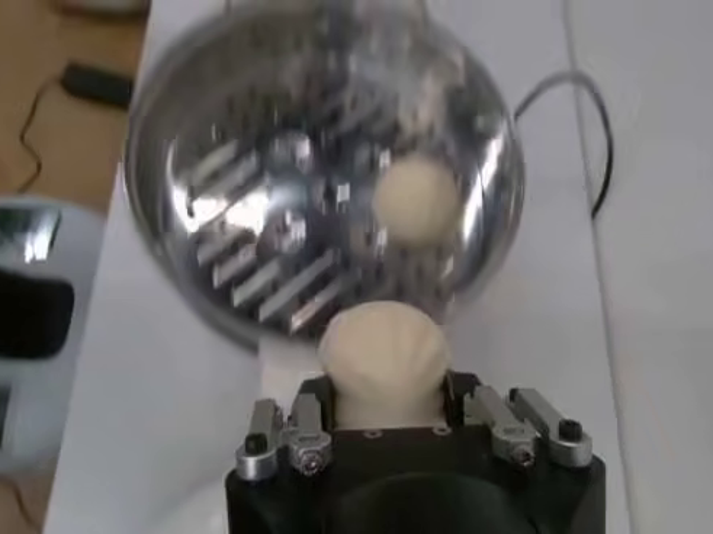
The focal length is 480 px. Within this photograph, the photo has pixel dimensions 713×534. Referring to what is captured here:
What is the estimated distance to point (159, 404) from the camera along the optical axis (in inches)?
19.34

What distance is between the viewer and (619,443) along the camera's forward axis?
53.7cm

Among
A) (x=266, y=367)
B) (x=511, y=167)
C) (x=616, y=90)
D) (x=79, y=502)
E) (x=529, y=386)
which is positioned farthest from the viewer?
(x=616, y=90)

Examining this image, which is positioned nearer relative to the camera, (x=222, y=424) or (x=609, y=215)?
(x=222, y=424)

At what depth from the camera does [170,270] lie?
1.095ft

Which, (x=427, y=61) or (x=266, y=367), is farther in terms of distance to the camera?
(x=427, y=61)

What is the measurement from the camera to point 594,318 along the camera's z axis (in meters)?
0.585

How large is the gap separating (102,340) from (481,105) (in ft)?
1.442

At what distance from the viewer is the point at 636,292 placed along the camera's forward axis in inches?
23.30

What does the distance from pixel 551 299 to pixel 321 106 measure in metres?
0.360

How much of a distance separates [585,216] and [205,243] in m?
0.471

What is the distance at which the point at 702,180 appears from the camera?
0.653m

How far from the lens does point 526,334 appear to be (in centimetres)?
56.8

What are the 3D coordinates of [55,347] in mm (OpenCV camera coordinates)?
(-597, 160, 952)

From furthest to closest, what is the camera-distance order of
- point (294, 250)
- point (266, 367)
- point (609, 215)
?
point (609, 215), point (294, 250), point (266, 367)

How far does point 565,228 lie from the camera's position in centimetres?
60.3

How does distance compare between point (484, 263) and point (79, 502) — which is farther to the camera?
point (79, 502)

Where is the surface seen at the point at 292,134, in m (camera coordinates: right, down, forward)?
(-0.058, -0.121, 0.439)

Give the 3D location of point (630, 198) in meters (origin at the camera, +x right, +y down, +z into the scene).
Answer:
(0.368, -0.092, 0.632)

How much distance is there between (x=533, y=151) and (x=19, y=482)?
128.4 cm

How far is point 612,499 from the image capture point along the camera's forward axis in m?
0.514

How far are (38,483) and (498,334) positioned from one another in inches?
44.46

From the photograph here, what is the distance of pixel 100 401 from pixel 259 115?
0.326 meters
